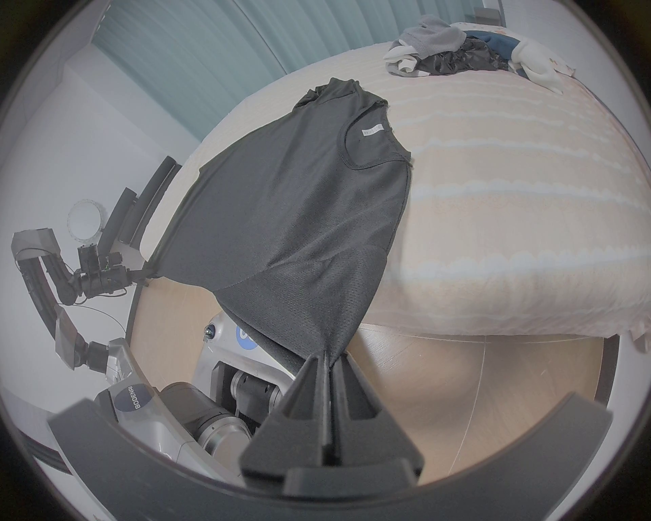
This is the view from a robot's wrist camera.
Seen from the camera, the spot at (x=428, y=140) lies at a depth of 6.9 inches.
From the spot at (x=317, y=117) to the spot at (x=180, y=315) it is 55.8 inches.
Behind the spot at (x=437, y=267), at a greater camera distance, sits the spot at (x=290, y=145), by 5.7 inches.
The spot at (x=274, y=211) has a depth from the camera of 8.7 inches.
